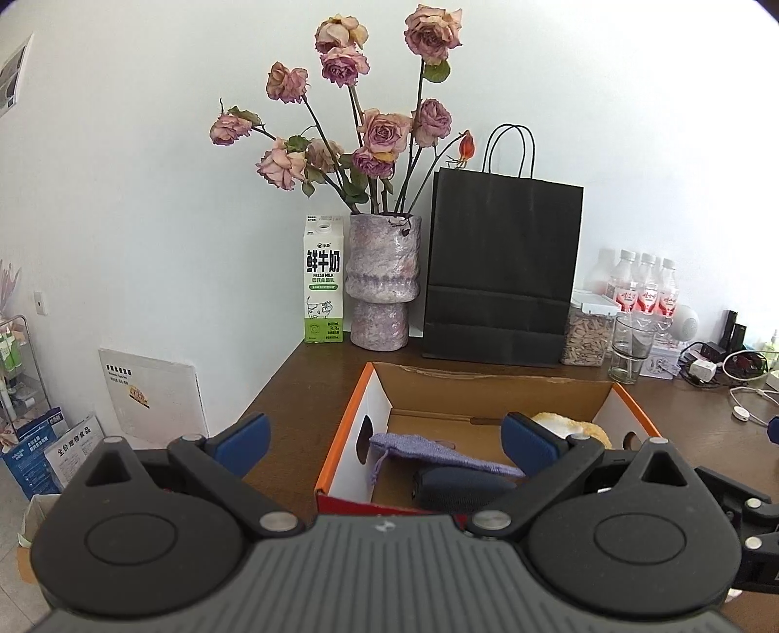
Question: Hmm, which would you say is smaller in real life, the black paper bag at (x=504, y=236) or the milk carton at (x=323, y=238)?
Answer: milk carton

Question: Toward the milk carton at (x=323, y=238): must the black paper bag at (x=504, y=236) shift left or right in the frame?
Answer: left

